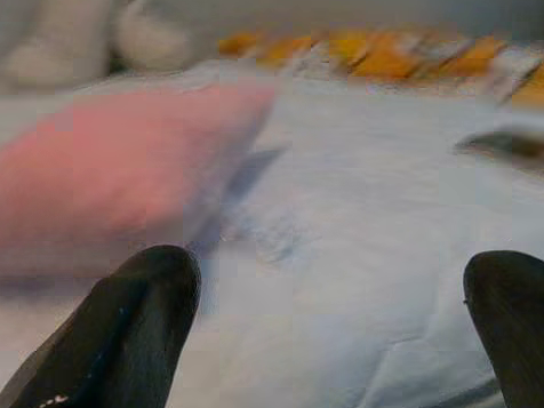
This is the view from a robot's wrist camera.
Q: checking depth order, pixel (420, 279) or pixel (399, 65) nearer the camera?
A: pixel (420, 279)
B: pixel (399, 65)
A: A
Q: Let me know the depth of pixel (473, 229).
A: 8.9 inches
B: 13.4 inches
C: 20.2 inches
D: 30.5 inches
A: C
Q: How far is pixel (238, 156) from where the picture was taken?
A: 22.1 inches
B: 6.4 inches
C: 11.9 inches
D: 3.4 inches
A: A
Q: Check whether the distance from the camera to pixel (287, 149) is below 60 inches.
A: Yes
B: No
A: A
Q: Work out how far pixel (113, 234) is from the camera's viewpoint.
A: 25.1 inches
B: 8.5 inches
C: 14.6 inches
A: C
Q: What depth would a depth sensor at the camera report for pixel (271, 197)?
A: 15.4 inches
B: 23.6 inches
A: B
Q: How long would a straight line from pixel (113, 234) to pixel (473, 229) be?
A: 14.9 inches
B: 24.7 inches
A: A
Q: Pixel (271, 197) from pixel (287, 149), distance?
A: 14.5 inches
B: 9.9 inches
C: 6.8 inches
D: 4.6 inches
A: C
